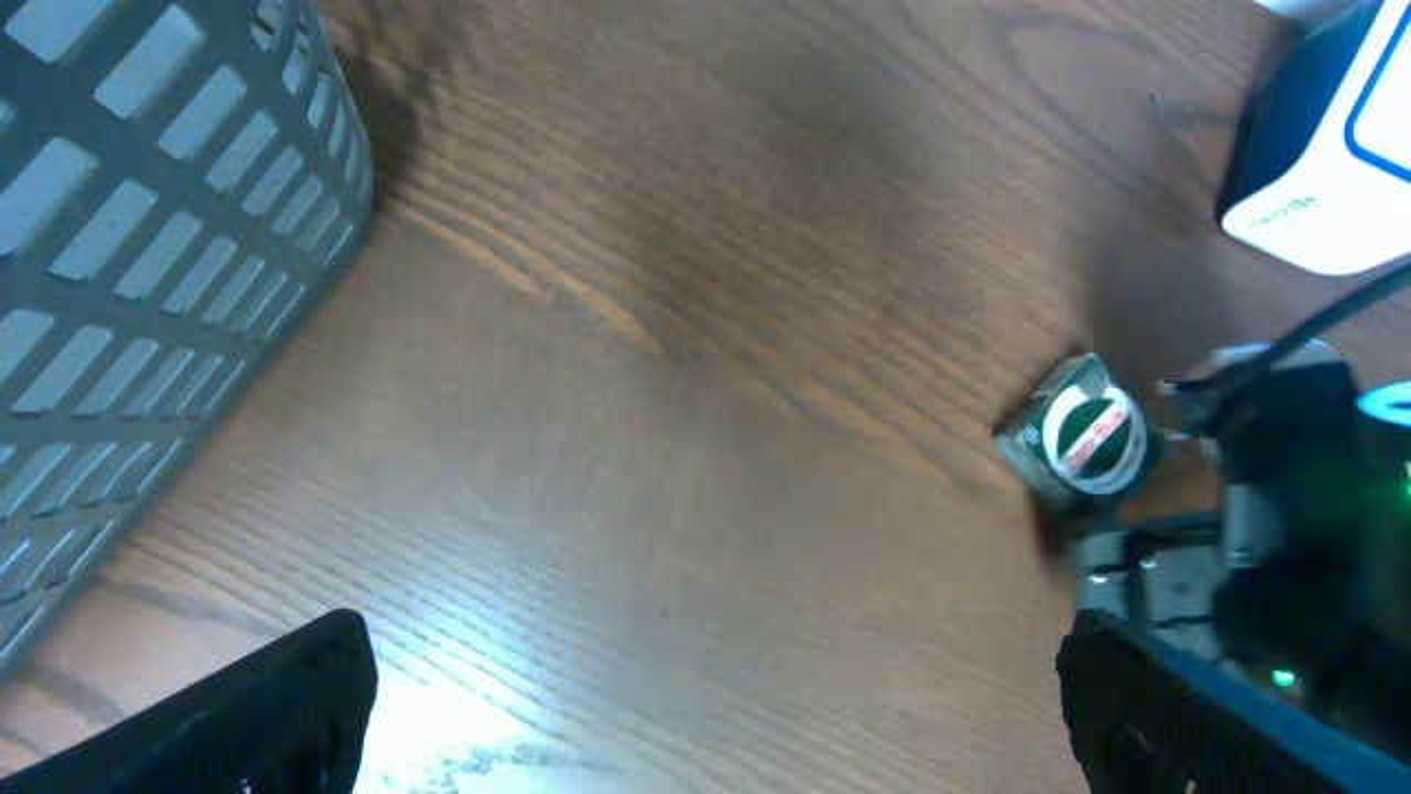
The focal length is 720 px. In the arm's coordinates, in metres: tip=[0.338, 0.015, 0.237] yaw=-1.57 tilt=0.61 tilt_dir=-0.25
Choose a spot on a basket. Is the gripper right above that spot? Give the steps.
Basket: pixel (155, 243)
Where the gripper would land: (615, 540)
Gap right in the image: about -0.127 m
Gap up in the image: about 0.082 m
Image right, in the arm's axes = (cos(yaw), sin(yaw)) = (cos(-1.57), sin(-1.57)) = (0.001, -1.000)
Image up, in the arm's axes = (-sin(yaw), cos(yaw)) = (1.000, 0.001)
Move = gap right * image right + gap up * image up = -0.127 * (0.001, -1.000) + 0.082 * (1.000, 0.001) = (0.082, 0.127) m
New position = tip + move = (0.338, 0.015) + (0.082, 0.127) = (0.420, 0.142) m
Length of the move = sqrt(0.082^2 + 0.127^2) = 0.151 m
Lined up (within 0.02 m)? 0.151 >= 0.02, so no
